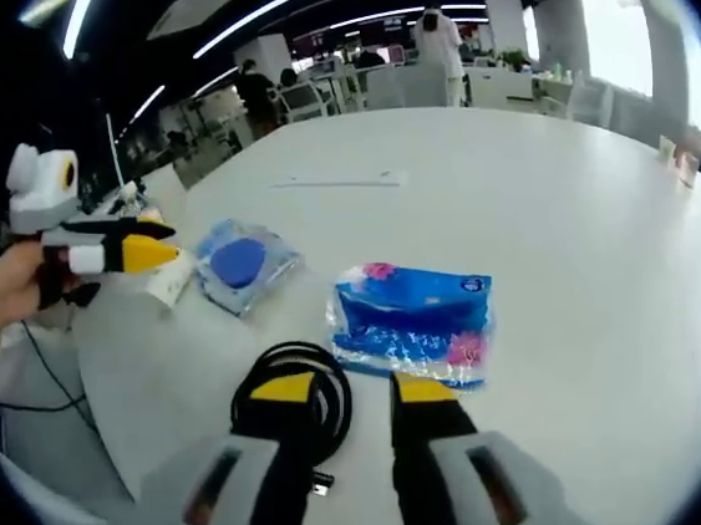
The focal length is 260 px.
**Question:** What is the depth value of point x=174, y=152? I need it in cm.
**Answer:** 427.3cm

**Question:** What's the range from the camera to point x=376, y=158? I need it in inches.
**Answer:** 19.9in

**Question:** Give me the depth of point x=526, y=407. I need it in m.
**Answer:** 0.140m

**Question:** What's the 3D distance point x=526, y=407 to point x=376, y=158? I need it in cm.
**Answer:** 49.5cm

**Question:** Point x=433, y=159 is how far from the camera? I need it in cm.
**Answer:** 44.9cm

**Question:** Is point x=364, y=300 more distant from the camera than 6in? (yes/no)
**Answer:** yes

